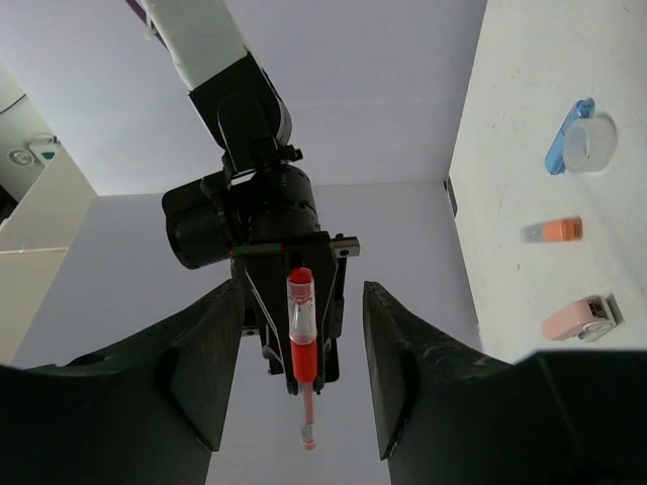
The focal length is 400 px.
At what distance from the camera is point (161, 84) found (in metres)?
0.84

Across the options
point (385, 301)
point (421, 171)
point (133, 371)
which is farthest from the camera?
point (421, 171)

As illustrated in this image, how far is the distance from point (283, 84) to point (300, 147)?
0.547 feet

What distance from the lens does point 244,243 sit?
31.3cm

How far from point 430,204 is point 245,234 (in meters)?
0.77

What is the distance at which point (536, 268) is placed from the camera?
0.51 m

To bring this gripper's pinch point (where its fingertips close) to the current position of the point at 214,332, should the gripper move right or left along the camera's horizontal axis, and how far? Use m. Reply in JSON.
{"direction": "left", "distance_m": 0.022}

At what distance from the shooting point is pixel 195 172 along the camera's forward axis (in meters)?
1.03

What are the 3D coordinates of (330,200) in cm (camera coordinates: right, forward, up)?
(3.7, 103.2, 11.9)

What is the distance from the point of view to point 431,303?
0.83 meters

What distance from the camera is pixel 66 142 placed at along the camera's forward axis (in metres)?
0.97

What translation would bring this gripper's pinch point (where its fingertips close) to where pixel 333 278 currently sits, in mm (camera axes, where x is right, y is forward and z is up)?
(15, 70, -1)

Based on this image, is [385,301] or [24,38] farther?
[24,38]

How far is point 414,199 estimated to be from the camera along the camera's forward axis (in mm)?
1010

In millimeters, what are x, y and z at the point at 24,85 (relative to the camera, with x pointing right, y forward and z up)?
(-628, 847, 347)

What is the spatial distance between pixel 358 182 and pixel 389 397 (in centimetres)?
98.5

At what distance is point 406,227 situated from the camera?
3.135 feet

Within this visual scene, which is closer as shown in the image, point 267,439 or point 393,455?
point 393,455

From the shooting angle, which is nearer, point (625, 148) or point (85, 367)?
point (85, 367)

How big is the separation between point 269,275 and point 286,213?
78 mm

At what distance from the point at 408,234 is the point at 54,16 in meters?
0.84

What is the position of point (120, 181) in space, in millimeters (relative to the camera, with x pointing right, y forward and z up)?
(-530, 1071, 176)

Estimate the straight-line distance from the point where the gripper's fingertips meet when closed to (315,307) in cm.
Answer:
6.1

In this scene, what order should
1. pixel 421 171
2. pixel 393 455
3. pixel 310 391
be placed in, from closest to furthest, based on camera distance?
pixel 393 455 → pixel 310 391 → pixel 421 171

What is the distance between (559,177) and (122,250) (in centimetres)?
93.8

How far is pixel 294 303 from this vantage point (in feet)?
0.47

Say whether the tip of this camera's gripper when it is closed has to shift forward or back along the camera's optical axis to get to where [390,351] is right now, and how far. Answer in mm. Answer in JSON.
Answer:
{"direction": "back", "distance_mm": 62}
